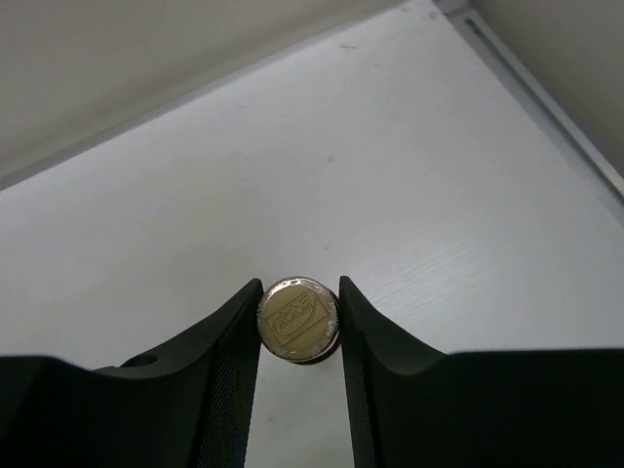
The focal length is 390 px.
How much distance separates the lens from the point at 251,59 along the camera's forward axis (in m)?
0.435

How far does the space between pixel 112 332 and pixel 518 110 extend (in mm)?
431

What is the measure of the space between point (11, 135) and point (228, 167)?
236mm

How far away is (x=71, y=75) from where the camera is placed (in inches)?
14.55

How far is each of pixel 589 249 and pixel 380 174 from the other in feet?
0.612

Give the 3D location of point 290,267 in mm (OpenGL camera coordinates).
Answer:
(-21, -27, -341)

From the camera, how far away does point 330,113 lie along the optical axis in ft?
1.282

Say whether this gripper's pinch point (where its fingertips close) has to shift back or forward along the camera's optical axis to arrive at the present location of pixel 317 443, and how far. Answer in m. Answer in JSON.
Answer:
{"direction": "forward", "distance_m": 0.143}

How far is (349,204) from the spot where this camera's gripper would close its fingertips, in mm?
215

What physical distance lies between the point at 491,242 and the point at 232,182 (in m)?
0.245

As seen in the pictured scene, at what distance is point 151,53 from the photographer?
384 millimetres

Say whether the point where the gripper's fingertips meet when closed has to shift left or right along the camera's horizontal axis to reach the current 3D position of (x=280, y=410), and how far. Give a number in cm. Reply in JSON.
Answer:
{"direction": "left", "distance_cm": 2.1}

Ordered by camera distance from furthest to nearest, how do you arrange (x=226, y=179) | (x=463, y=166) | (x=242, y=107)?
(x=242, y=107) → (x=226, y=179) → (x=463, y=166)

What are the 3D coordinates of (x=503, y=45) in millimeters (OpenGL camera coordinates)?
(203, 205, -405)

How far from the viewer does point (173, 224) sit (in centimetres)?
37.0

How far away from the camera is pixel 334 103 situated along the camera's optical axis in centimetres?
39.4

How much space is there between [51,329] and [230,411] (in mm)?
347

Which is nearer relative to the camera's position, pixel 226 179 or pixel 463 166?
pixel 463 166

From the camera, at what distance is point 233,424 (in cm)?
8.8

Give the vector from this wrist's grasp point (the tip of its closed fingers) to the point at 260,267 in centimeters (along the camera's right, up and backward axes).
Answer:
(-4.2, -0.8, -19.5)

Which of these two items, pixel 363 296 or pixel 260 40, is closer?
pixel 363 296

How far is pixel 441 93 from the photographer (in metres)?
0.383

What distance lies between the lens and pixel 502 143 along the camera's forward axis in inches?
14.06

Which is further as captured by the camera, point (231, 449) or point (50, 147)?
point (50, 147)

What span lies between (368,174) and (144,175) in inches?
8.95

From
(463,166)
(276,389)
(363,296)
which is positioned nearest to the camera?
(363,296)

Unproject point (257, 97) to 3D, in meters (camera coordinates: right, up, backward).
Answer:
(-0.059, 0.149, -0.408)
